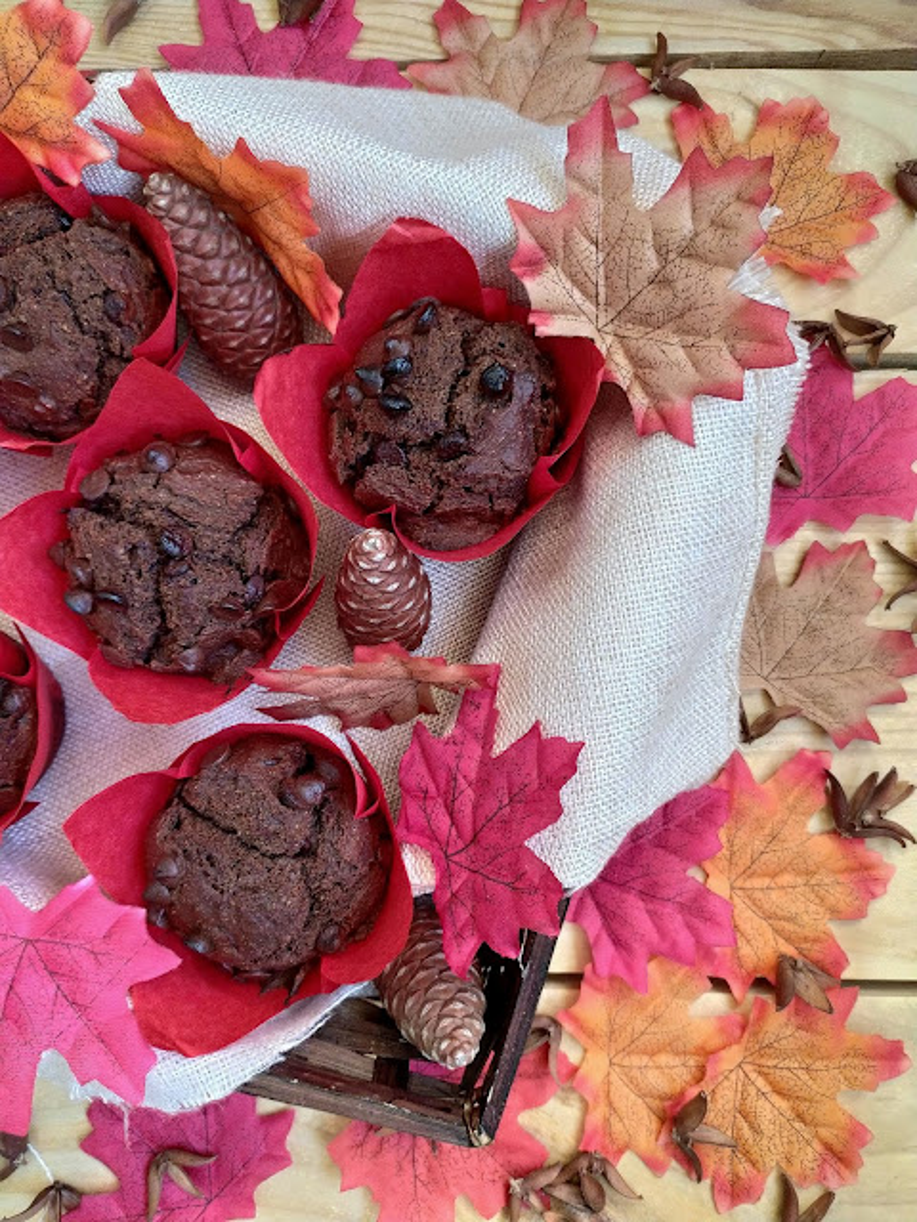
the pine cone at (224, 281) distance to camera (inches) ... 17.1
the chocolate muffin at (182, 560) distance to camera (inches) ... 16.8
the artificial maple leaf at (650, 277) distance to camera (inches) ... 16.4
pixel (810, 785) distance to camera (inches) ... 19.9
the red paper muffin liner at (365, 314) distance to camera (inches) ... 17.3
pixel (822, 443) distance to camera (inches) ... 19.8
